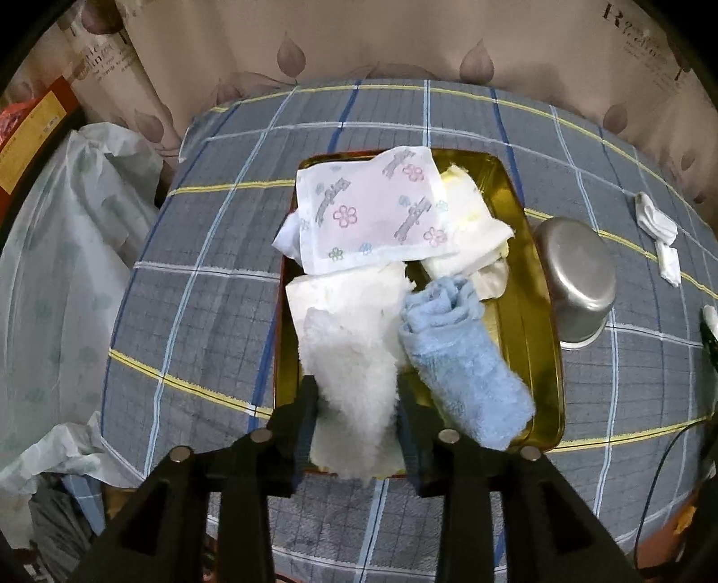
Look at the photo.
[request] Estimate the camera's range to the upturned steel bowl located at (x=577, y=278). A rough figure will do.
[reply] 158 mm
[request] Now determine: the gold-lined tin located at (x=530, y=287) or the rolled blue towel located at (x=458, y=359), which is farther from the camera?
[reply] the gold-lined tin
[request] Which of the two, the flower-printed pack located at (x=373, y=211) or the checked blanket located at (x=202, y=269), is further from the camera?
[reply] the checked blanket
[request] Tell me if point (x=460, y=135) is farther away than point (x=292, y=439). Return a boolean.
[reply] true
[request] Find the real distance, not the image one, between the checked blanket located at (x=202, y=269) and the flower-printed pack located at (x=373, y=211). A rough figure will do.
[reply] 181 mm
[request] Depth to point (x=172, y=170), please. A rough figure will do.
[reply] 565 mm
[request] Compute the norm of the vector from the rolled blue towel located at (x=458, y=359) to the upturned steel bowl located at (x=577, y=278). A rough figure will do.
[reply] 125 mm
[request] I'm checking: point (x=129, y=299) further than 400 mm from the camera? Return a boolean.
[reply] false
